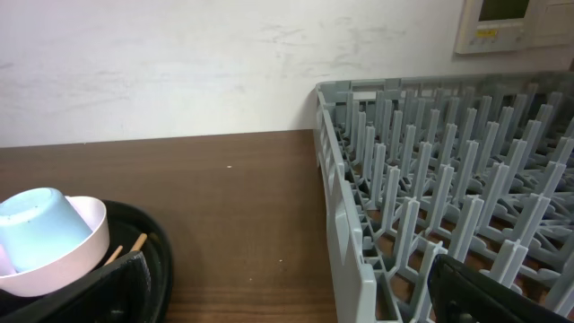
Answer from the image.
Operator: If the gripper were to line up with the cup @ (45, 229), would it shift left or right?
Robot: left
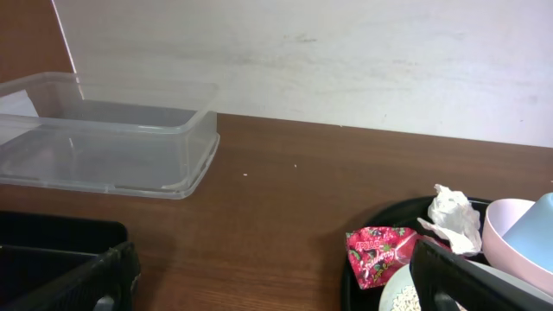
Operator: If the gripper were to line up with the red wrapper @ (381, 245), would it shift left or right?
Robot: right
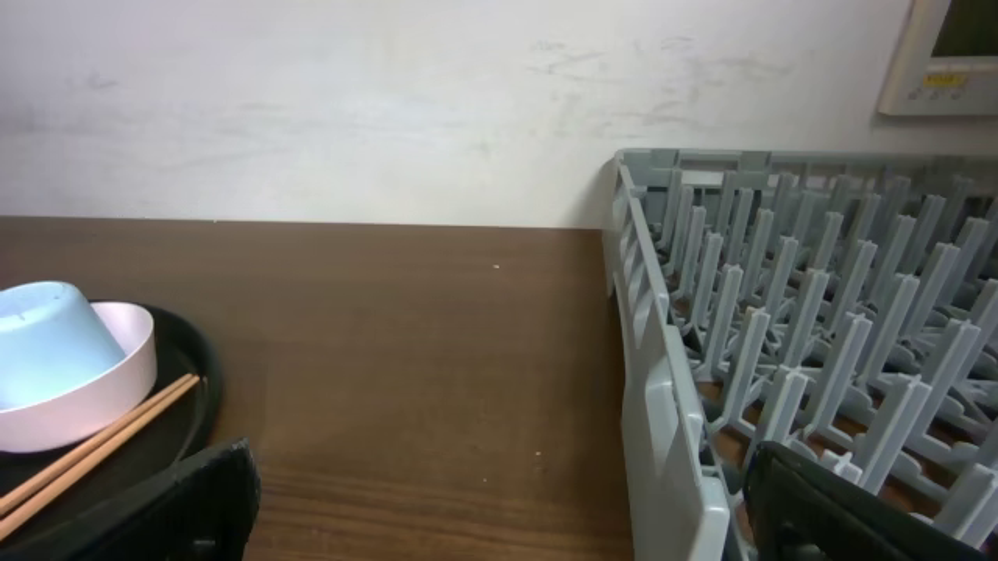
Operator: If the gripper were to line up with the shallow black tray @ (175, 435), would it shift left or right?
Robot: left
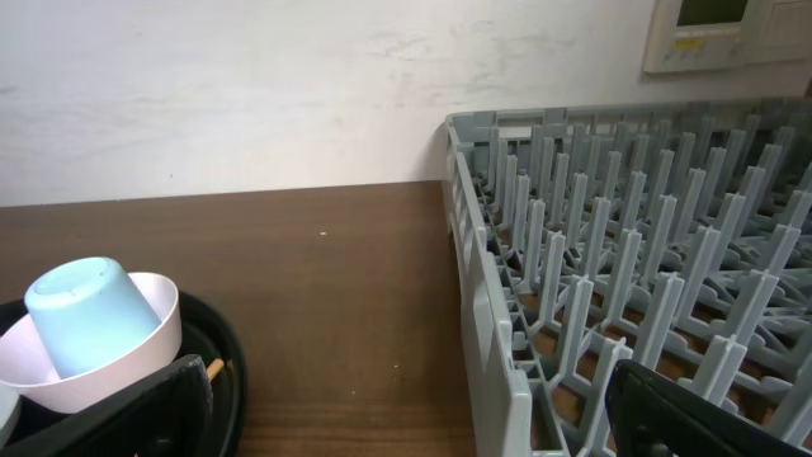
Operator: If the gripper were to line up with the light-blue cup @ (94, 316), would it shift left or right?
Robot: left
